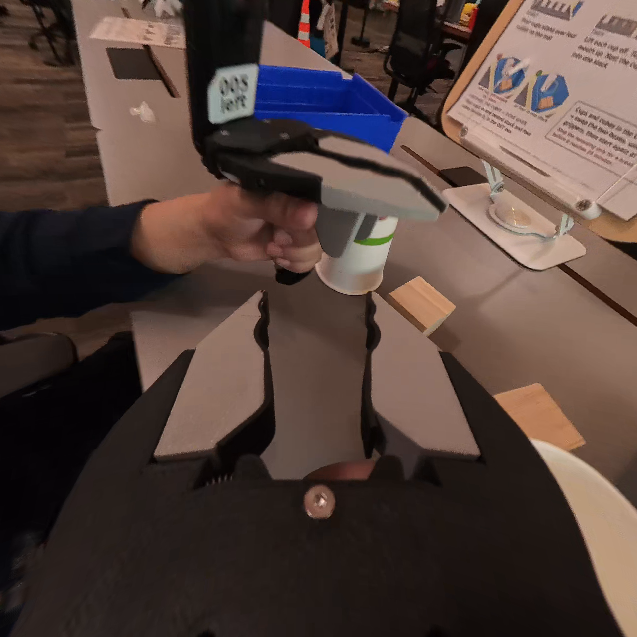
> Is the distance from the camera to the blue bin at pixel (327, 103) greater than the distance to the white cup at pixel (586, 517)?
Yes
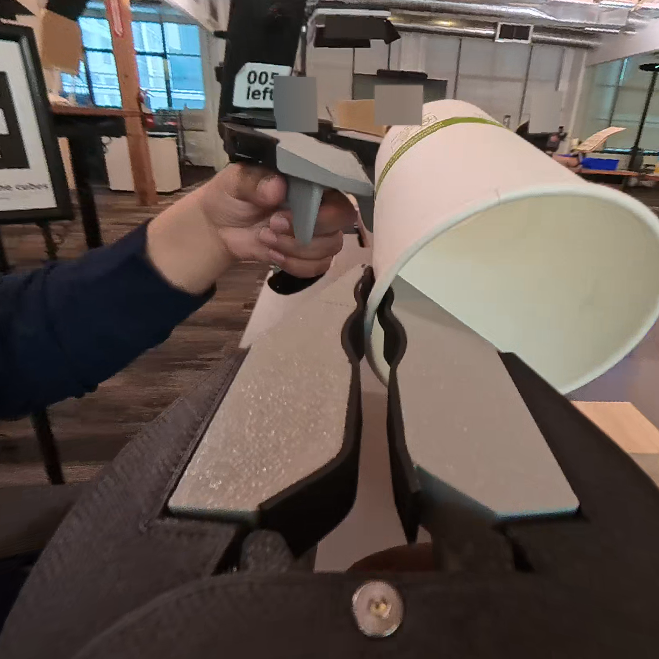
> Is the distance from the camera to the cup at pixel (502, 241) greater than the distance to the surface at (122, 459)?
Yes
